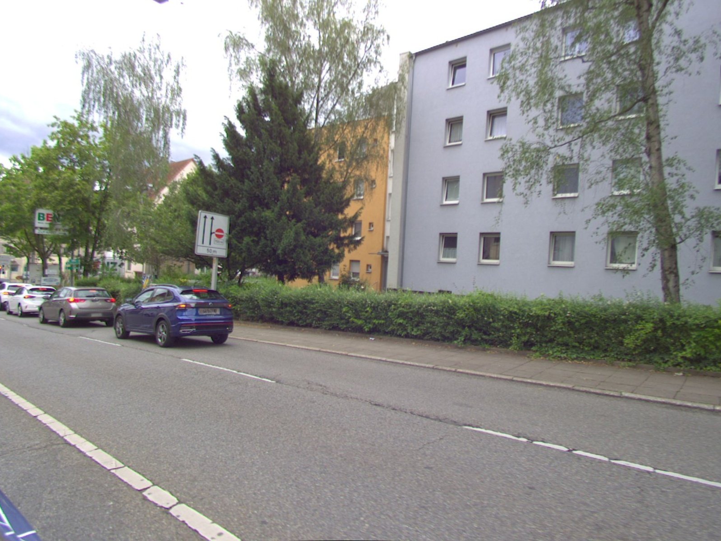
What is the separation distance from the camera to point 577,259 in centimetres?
1804

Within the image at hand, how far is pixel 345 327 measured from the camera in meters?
13.3

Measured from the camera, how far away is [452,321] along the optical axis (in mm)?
11075

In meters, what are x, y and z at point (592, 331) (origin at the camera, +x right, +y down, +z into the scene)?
(4.64, 1.18, 9.16)

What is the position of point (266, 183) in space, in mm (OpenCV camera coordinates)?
(-3603, -3226, 17131)

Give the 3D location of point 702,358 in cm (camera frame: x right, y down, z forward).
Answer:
(597, 149, 805)

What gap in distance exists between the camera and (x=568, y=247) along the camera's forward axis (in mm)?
18802

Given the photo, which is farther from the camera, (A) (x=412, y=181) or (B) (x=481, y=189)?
(A) (x=412, y=181)

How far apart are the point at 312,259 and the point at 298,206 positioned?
2.04 meters

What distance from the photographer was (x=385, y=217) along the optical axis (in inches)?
1159

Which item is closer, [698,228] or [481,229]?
[698,228]

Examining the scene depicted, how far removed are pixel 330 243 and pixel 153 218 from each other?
10.5 metres

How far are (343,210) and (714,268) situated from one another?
13.3m

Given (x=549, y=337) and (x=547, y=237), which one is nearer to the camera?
(x=549, y=337)

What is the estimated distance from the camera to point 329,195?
18164 mm

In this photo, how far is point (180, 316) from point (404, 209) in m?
14.9

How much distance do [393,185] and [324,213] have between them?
38.4 feet

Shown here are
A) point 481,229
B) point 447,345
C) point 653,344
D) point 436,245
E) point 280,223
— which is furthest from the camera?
point 436,245

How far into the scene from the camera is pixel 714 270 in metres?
15.5

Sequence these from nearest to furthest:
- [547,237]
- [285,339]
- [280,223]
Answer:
[285,339] → [280,223] → [547,237]

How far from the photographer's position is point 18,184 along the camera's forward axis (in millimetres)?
38982

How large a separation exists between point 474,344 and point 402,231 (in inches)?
521

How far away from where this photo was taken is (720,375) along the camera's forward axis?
781 centimetres
